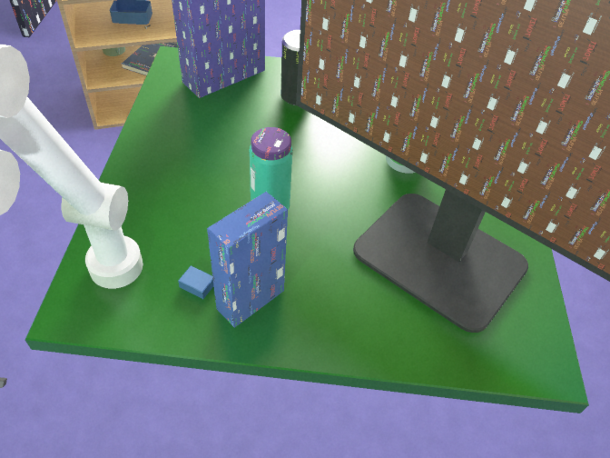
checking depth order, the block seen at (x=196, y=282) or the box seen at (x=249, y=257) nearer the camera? box
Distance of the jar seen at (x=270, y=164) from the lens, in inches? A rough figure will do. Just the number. 31
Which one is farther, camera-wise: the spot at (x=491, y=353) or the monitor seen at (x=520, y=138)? spot at (x=491, y=353)
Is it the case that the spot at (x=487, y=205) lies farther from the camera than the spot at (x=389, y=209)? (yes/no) no
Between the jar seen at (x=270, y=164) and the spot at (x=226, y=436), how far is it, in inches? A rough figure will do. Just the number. 39
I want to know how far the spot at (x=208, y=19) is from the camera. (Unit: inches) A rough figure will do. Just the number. 38
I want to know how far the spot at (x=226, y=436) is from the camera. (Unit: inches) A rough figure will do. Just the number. 60
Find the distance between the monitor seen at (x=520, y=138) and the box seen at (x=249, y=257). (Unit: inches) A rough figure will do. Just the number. 13
